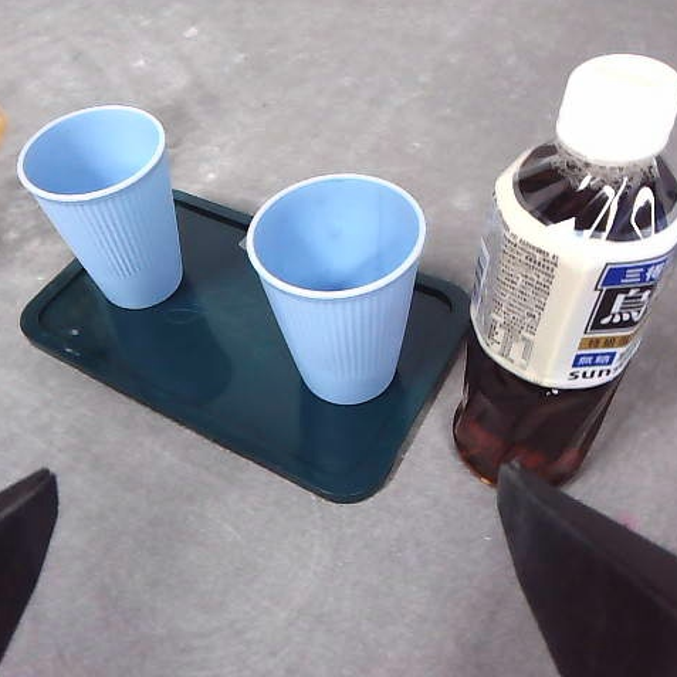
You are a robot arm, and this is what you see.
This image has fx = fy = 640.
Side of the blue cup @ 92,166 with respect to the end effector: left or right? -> Left, that's it.
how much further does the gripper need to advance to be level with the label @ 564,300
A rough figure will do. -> Around 94 mm forward.
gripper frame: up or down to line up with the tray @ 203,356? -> To aim directly at the tray @ 203,356, the end effector must shift, in its own frame, down.
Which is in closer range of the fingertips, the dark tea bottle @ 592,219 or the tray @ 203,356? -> That would be the dark tea bottle.
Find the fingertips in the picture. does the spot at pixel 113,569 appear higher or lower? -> In the picture, the spot at pixel 113,569 appears lower than the fingertips.
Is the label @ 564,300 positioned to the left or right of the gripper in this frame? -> The label @ 564,300? right.
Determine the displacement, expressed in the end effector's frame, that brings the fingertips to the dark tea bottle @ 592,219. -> Move the gripper 94 mm right, 35 mm up and 88 mm forward.
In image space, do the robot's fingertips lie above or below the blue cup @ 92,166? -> In the frame, the robot's fingertips are below the blue cup @ 92,166.
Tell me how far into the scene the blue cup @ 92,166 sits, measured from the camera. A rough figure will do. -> It's about 396 mm away.
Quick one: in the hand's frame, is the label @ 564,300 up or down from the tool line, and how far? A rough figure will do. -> I'd say 7 mm up.
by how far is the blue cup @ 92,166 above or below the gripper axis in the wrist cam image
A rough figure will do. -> You need 25 mm up.
